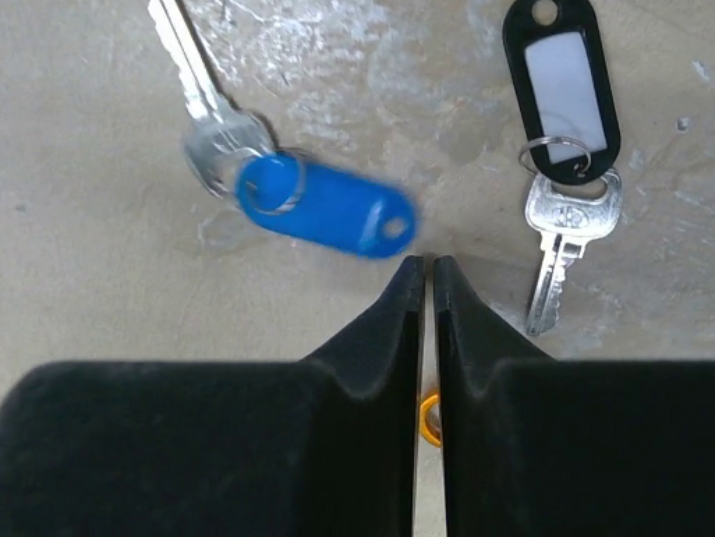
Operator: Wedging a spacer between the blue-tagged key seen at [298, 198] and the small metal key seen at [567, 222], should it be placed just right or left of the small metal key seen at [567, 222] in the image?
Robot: Left.
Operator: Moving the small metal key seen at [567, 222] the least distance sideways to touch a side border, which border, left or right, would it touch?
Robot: Right.
